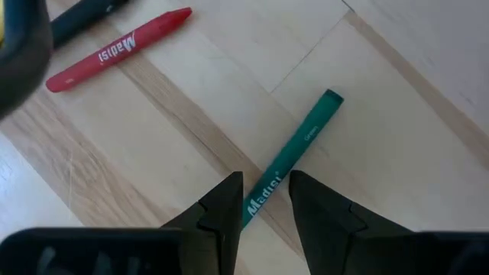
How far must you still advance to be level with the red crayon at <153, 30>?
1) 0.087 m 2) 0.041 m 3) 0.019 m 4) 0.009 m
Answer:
3) 0.019 m
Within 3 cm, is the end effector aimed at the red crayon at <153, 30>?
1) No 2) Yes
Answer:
1) No
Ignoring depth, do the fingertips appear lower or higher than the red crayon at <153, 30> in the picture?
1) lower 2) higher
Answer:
1) lower
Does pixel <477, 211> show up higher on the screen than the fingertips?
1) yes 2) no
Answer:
2) no
